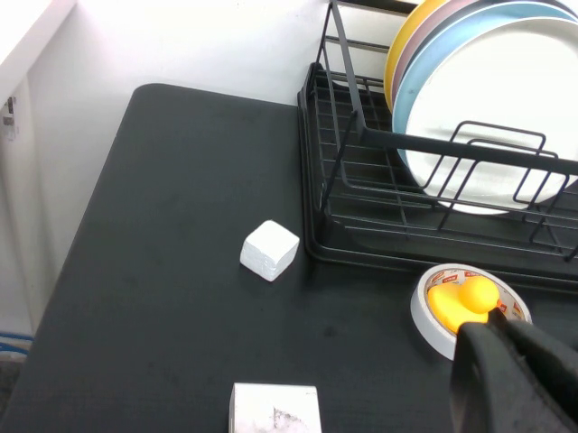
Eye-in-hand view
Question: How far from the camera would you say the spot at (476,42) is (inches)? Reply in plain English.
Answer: 18.5 inches, roughly.

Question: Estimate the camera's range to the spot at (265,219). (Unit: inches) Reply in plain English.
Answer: It's 20.4 inches away.

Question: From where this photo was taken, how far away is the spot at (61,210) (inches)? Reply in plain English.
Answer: Maybe 34.4 inches.

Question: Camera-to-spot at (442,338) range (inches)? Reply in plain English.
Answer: It's roughly 16.7 inches from the lens.

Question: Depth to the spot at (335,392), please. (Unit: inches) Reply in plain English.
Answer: 15.2 inches or so.

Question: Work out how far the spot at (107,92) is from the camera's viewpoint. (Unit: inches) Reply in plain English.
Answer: It's about 29.0 inches away.

